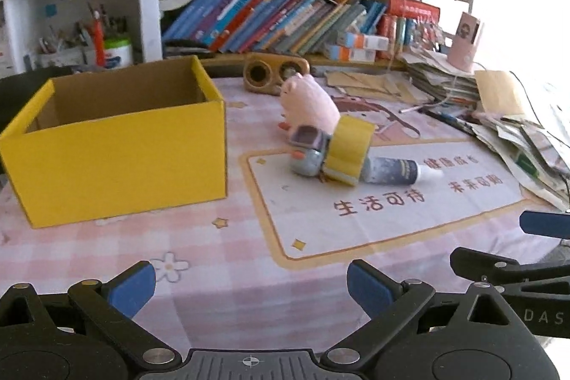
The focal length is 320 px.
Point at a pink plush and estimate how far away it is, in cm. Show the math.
Pixel: (306, 102)
Edges: (281, 104), (335, 104)
Apparent size = 335 - 281 = 54 px
Physical size: about 7.8 cm
Distance = focal length * physical size / apparent size = 320 * 7.8 / 54 = 46.2 cm
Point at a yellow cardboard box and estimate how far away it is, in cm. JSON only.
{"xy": [135, 139], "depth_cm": 27.8}
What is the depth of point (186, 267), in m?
0.275
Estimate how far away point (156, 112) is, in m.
0.269
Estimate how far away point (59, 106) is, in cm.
41.2
